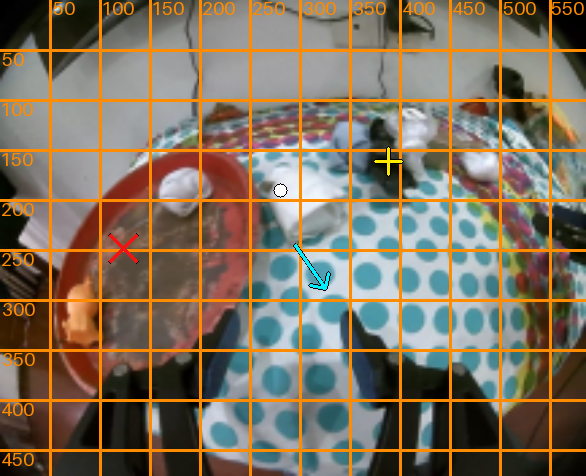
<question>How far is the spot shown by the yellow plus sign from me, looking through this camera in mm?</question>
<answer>Roughly 205 millimetres from the viewpoint.</answer>
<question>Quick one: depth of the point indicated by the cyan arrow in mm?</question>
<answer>About 182 millimetres from the camera.</answer>
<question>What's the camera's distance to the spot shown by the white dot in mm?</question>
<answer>That's 187 millimetres.</answer>
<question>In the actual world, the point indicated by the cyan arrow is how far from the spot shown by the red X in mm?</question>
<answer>It comes to 266 millimetres.</answer>
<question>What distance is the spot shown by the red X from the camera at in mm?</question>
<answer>Roughly 247 millimetres from the viewpoint.</answer>
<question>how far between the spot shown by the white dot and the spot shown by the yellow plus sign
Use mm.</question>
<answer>Estimated: 120 millimetres.</answer>
